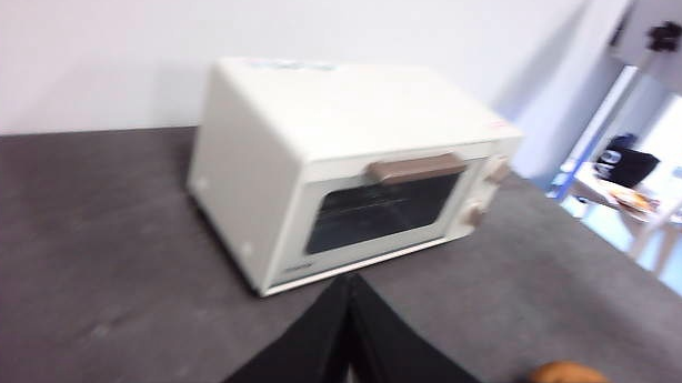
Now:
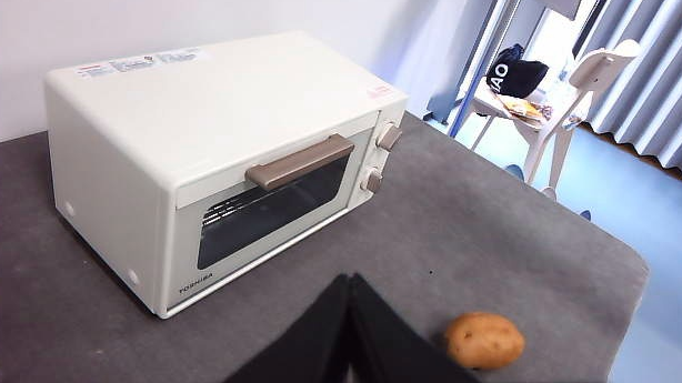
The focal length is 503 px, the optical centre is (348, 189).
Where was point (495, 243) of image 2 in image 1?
[593, 307]
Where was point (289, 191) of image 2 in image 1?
[396, 201]
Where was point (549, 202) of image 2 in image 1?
[655, 281]
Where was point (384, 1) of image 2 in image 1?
[501, 65]
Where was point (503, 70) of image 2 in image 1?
[611, 157]
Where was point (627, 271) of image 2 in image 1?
out of view
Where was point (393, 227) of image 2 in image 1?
[486, 268]
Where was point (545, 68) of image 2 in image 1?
[657, 161]
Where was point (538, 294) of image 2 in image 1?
[636, 367]
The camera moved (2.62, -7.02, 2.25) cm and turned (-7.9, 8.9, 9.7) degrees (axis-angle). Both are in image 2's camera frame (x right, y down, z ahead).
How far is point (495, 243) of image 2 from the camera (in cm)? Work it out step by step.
Match in image 1: (593, 307)
Lens distortion: small
Without the rotation = (593, 307) rotated by (7.9, -8.9, -9.7) degrees = (509, 198)
Parallax in y = 198 - 243 = -45 px
Pixels from centre = 198 - 189 = 9 px
Depth = (focal length · move down - pixels from centre · move ahead) / parallax = (503 · (-7.02) - 9 · 2.25) / (-45) = (-3531.06 - 20.25) / (-45) = -3551.31 / (-45) = 78.9 cm
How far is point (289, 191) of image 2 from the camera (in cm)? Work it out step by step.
Match in image 1: (396, 201)
Lens distortion: small
Without the rotation = (396, 201) rotated by (7.9, -8.9, -9.7) degrees = (313, 130)
Parallax in y = 130 - 191 = -61 px
Pixels from centre = 130 - 189 = -59 px
Depth = (focal length · move down - pixels from centre · move ahead) / parallax = (503 · (-7.02) - (-59) · 2.25) / (-61) = (-3531.06 - (-132.75)) / (-61) = -3398.31 / (-61) = 55.7 cm
